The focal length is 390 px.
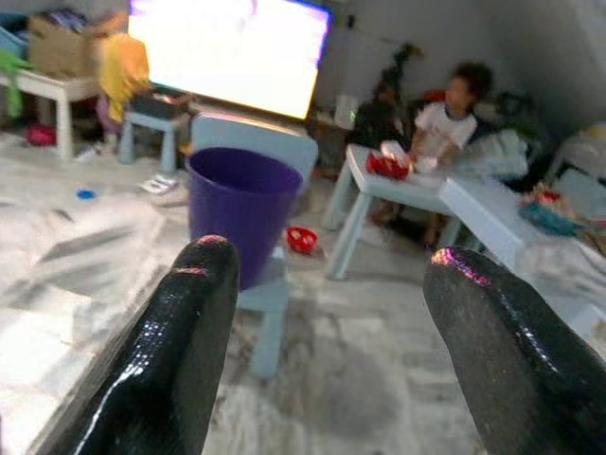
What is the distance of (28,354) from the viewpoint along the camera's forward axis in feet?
3.280

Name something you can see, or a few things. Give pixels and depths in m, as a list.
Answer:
- small pale blue chair (268, 295): 1.003 m
- purple rubbish bin (242, 209): 0.859 m

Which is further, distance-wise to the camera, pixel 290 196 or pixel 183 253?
pixel 290 196

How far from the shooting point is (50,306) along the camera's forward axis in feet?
3.771

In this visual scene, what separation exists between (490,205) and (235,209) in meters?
0.512

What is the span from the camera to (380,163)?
1.522m

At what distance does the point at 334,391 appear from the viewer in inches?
44.53

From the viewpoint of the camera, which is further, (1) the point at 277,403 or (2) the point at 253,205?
(1) the point at 277,403

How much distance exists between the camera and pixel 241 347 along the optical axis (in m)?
1.187

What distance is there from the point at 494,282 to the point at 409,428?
118.5cm

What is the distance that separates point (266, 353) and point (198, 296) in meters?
1.064

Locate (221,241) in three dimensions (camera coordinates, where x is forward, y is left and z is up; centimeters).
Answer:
(9.9, 2.2, -0.4)

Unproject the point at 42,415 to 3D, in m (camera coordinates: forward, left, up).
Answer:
(0.881, 0.599, -0.437)

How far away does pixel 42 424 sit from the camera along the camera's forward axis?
2.838 feet

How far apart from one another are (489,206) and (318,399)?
0.747 meters

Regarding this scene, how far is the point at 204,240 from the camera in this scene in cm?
9.8

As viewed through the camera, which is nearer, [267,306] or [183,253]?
[183,253]

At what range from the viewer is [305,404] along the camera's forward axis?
107.0cm
